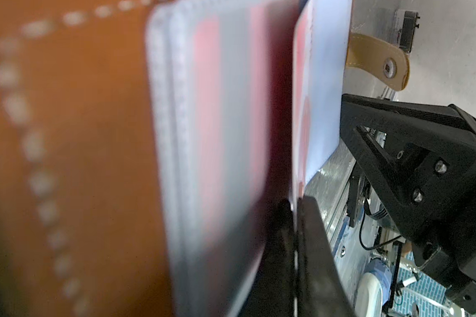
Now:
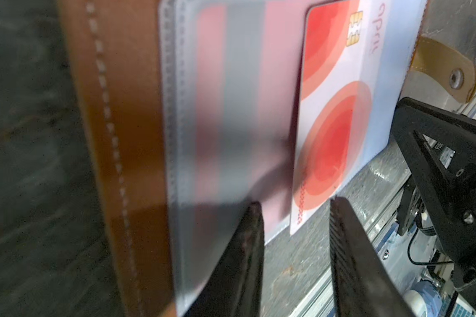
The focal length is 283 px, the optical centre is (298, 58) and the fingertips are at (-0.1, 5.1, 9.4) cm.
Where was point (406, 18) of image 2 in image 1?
[337, 16]
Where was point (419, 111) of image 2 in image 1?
[359, 106]
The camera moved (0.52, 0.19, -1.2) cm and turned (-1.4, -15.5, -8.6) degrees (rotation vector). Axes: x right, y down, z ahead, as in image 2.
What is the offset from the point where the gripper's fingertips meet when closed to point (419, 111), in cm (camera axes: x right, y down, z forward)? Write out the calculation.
Same point in image 1: (359, 106)
Lens distortion: small
Corrected for the turn = (359, 106) rotated by (1.4, 15.5, 8.6) degrees = (437, 119)
Parallax in x = 437 - 419 = 18 px
Pixels from centre = 437 - 298 = 139 px
Depth = (focal length × move right - pixels from centre × move ahead) / parallax = (283 × 0.52 - 139 × (-1.2)) / 18 = (147.16 - (-166.8)) / 18 = 313.96 / 18 = 17.4 cm
Right of the camera ≈ 7.5 cm
Down from the camera ≈ 3.1 cm
From the fingertips = (right, down, depth) - fingertips = (7.5, 3.1, 17.4) - (-0.1, 5.1, 9.4) = (7.6, -2.0, 8.0) cm
Between the fingers? no
